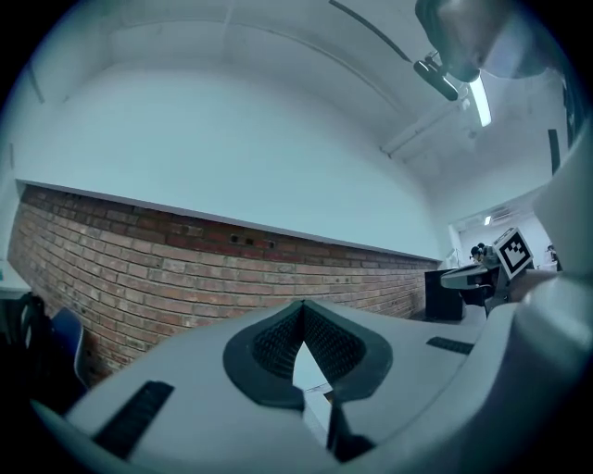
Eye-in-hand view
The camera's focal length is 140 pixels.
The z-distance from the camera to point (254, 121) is 74 centimeters.
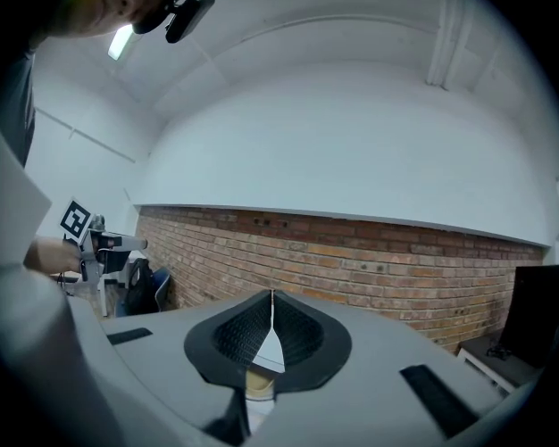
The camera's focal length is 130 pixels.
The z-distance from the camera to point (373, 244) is 62 centimeters.
